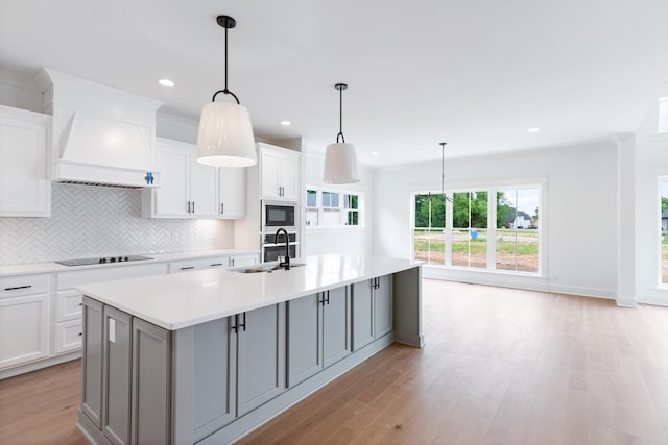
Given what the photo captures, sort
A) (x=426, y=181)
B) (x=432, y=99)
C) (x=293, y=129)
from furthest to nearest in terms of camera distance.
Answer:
(x=426, y=181) > (x=293, y=129) > (x=432, y=99)

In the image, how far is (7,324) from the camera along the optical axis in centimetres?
283

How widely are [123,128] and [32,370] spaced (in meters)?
2.36

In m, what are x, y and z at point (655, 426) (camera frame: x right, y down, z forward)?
(2.07, 1.32, 2.23)

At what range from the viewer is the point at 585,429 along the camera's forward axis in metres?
2.19

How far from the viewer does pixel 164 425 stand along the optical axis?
1.64 metres

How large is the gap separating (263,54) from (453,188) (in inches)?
216

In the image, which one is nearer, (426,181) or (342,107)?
(342,107)

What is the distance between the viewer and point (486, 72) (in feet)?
10.1

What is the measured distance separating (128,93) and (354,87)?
2.28 m

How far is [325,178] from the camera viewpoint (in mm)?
3232

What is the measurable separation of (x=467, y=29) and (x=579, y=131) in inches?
149

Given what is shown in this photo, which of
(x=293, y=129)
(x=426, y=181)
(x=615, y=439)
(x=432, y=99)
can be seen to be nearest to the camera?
(x=615, y=439)

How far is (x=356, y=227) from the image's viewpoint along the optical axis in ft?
26.1

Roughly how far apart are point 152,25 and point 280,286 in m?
1.96

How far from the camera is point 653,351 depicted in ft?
11.5

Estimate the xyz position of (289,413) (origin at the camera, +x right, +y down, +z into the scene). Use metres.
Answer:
(-0.30, 1.31, 2.38)

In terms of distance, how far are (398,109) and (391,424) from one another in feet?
10.7

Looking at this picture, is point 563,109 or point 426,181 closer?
point 563,109

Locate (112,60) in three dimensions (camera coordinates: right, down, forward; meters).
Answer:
(-1.83, -1.34, 2.86)

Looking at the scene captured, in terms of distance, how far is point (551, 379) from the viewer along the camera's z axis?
2.88 meters

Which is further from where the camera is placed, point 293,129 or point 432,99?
point 293,129

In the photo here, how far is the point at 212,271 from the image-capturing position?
9.50 ft
